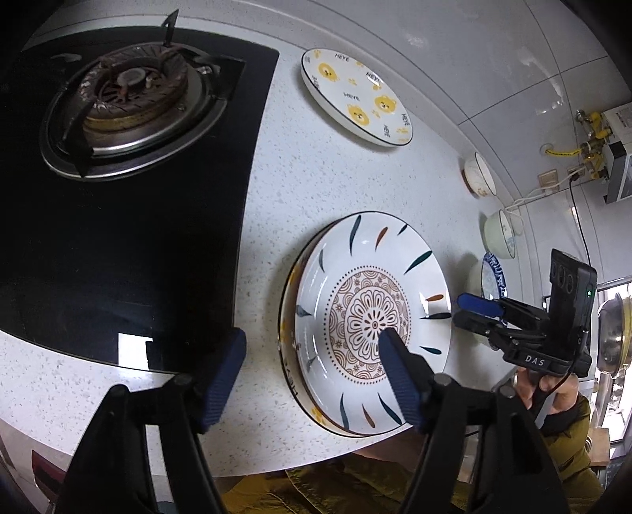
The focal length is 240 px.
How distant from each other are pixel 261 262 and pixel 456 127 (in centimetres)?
54.1

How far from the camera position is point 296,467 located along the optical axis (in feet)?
0.533

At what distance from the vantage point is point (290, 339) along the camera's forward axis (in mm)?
149

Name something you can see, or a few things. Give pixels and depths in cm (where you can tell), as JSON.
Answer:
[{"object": "bear-print plate", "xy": [356, 95], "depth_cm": 30.6}, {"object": "black gas stove", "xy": [130, 103]}]

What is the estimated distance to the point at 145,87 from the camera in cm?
13.0

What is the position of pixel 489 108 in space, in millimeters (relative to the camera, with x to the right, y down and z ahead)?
(390, -346, 343)

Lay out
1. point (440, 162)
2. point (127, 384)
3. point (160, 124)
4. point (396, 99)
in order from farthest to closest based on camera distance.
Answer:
point (440, 162)
point (396, 99)
point (160, 124)
point (127, 384)

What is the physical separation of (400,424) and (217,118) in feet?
1.065

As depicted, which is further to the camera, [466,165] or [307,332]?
[466,165]

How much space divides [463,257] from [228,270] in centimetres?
38.3

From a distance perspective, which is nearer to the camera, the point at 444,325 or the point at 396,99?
the point at 444,325

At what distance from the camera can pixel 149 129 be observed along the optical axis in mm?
141

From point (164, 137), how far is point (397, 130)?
32.0 centimetres

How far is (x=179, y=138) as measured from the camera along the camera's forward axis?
15.8 cm

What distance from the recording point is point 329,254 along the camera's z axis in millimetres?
196

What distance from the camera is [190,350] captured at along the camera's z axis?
141mm

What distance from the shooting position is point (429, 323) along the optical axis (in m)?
0.248

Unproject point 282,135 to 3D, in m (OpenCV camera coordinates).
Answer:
(-0.031, -0.132, 0.222)
